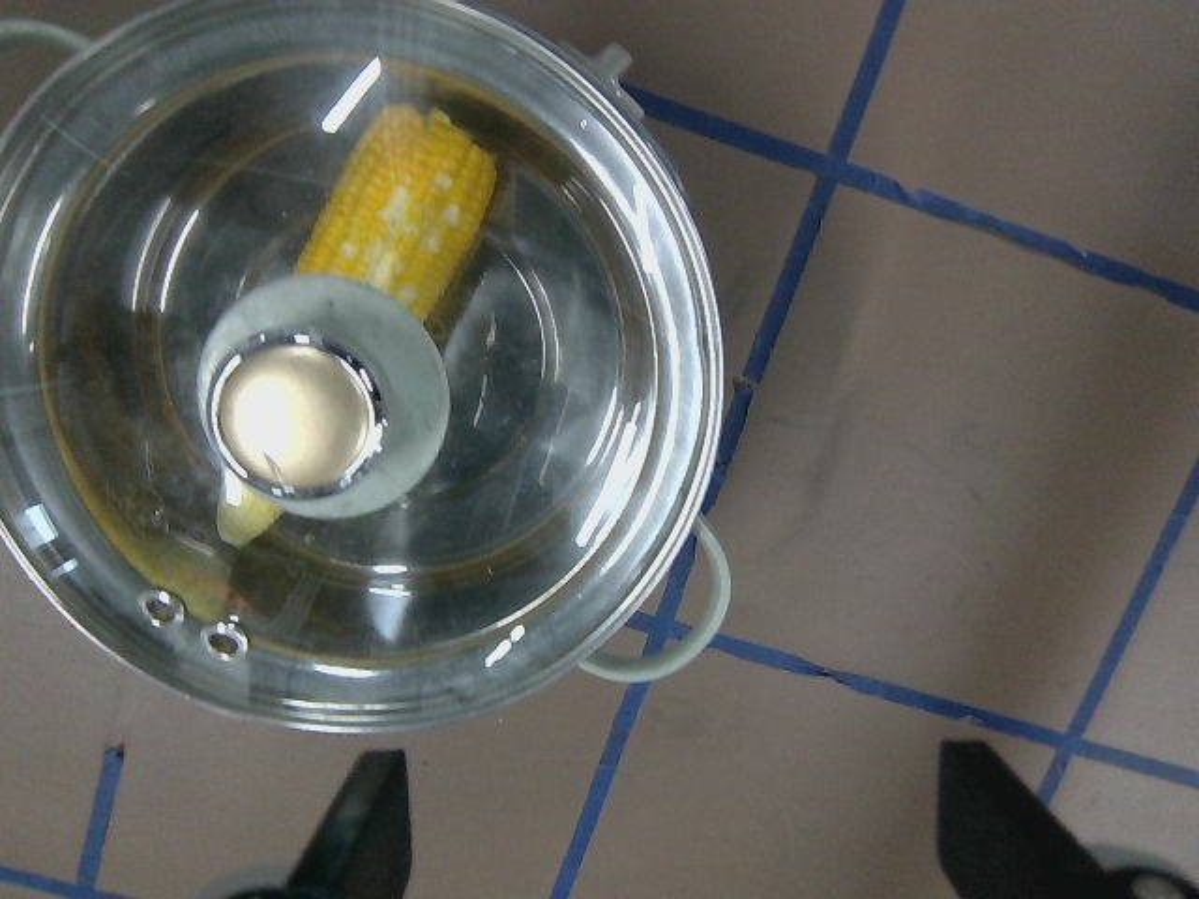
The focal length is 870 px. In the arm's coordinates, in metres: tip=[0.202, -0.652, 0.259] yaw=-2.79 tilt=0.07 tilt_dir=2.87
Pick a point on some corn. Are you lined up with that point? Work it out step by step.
Corn: at (401, 220)
Going straight down, the gripper lands at: (616, 557)
Gap right in the image ~ -0.069 m
Gap up in the image ~ 0.116 m
Image right, in the arm's axes = (cos(yaw), sin(yaw)) = (cos(-2.79), sin(-2.79)) = (-0.939, -0.344)
Image up, in the arm's axes = (-sin(yaw), cos(yaw)) = (0.344, -0.939)
Move = gap right * image right + gap up * image up = -0.069 * (-0.939, -0.344) + 0.116 * (0.344, -0.939) = (0.105, -0.085) m
Goal = tip + move = (0.202, -0.652) + (0.105, -0.085) = (0.307, -0.737) m
Length of the move = sqrt(0.105**2 + (-0.085)**2) = 0.135 m
Lined up (within 0.02 m)? 0.135 >= 0.02, so no
